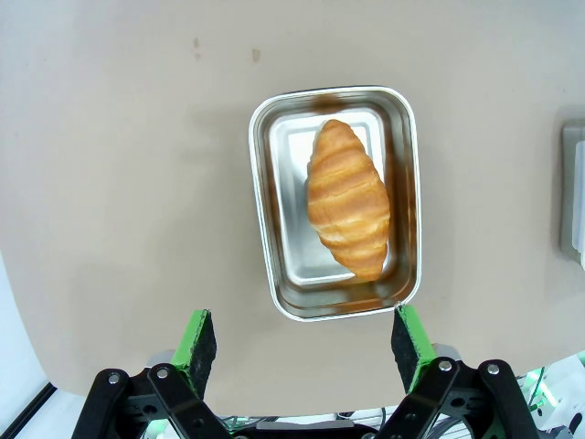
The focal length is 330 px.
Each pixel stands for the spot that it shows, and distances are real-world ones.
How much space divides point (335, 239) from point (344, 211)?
26mm

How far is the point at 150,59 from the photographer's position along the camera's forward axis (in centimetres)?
27.0

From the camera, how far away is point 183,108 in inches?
11.15

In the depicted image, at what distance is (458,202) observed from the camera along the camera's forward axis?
0.997ft

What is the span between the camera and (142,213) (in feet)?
1.010

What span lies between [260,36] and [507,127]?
0.862 feet

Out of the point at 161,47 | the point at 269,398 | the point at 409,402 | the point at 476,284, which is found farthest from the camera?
the point at 269,398

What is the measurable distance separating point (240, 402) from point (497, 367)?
1.172 ft

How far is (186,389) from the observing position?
0.263ft

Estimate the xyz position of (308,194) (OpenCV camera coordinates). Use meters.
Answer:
(0.014, -0.025, 0.277)

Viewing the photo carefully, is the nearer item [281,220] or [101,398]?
[101,398]

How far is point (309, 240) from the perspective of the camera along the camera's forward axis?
0.312 metres

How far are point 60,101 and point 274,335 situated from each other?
346mm

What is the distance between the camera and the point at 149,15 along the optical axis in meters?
0.258

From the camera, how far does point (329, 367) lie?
0.352 m

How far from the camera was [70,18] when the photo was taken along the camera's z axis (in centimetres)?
25.4

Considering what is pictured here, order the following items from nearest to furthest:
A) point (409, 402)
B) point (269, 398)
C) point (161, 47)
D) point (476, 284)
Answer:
point (409, 402) → point (161, 47) → point (476, 284) → point (269, 398)

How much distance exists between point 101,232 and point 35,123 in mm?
154

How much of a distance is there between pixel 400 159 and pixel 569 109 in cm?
24.8

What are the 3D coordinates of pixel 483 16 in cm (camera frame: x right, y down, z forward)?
(19.8, -21.5, 25.4)

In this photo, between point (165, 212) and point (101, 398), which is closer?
point (101, 398)

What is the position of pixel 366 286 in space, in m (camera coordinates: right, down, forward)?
(0.072, 0.060, 0.310)

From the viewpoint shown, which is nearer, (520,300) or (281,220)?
(281,220)
